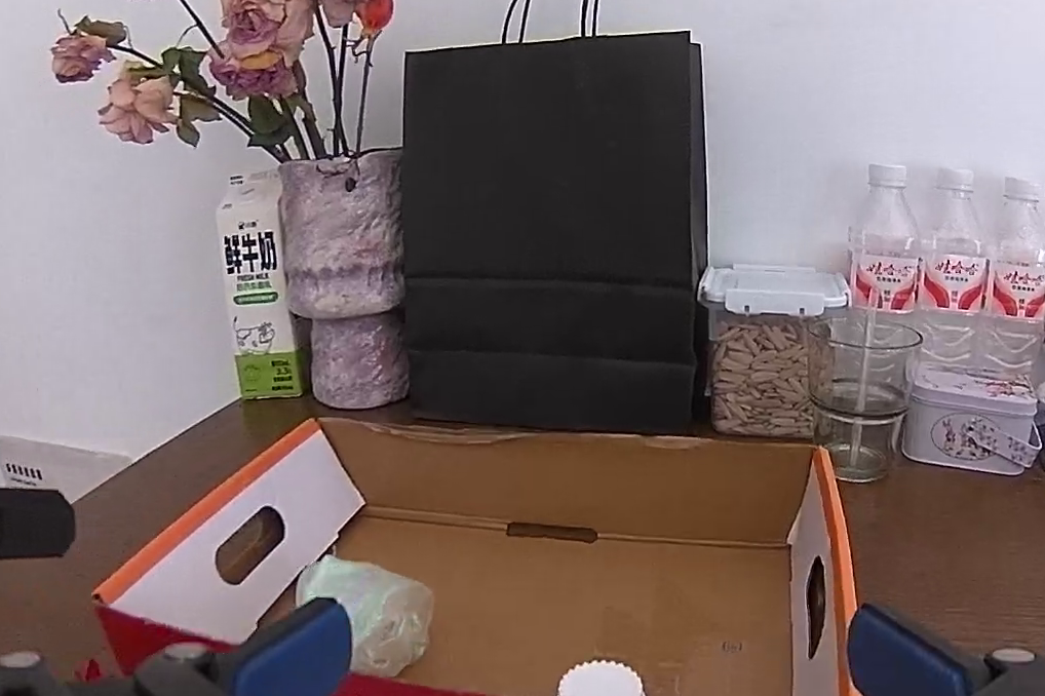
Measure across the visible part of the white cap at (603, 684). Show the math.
True span ~ 3.7 cm
Edges: (561, 680), (643, 688)
Apparent span = sqrt((643 - 561)**2 + (688 - 680)**2) = 82 px
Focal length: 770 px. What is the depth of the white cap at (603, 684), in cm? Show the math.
Depth = focal length * true span / apparent span = 770 * 3.7 / 82 = 34.7 cm
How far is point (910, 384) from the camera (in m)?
0.572
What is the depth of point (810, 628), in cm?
34.9
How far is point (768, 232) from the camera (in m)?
0.674
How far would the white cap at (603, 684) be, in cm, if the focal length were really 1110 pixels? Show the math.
Depth = focal length * true span / apparent span = 1110 * 3.7 / 82 = 50.1 cm
